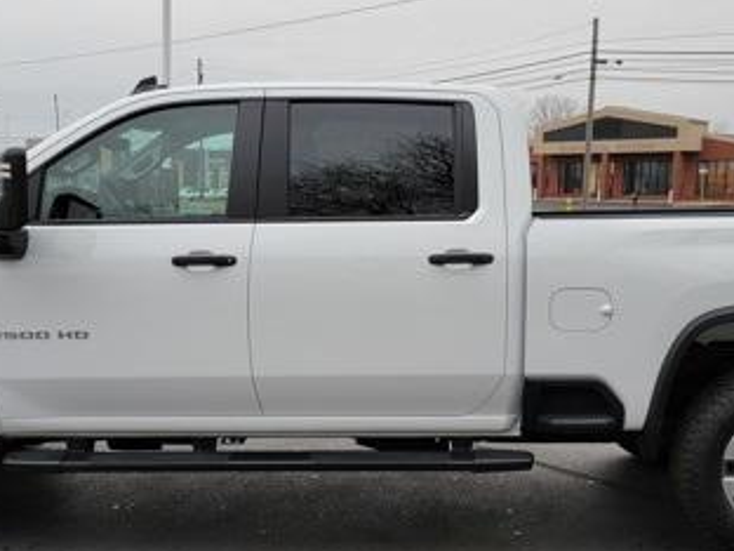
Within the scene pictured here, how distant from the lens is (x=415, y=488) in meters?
5.92

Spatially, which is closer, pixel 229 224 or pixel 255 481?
pixel 229 224

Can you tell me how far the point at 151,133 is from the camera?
4.78 metres

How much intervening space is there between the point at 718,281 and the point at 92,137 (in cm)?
276

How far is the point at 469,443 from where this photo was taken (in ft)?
15.9

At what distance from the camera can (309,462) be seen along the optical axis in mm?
4649

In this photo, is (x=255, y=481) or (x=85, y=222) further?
(x=255, y=481)

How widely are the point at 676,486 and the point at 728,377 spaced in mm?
536

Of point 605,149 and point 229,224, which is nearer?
point 229,224

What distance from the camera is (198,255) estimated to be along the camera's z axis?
457 centimetres

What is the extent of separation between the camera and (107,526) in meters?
5.20

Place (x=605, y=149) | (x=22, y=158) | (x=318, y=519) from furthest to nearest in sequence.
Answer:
1. (x=605, y=149)
2. (x=318, y=519)
3. (x=22, y=158)

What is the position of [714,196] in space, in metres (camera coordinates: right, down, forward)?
(21.22, -4.75, 66.45)

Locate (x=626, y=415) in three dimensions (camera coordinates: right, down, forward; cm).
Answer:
(114, 62, 468)

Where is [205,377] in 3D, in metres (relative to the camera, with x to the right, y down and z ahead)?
(-0.70, 0.45, 4.66)

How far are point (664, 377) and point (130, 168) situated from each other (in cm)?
250

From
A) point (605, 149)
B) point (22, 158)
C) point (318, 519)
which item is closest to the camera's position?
point (22, 158)

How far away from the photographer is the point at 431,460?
4.69 meters

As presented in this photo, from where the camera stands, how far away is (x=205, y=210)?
471cm

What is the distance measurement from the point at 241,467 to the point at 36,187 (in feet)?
4.92

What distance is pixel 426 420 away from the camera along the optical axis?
4755mm

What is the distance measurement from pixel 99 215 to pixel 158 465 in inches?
44.1

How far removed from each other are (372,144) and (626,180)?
215 feet
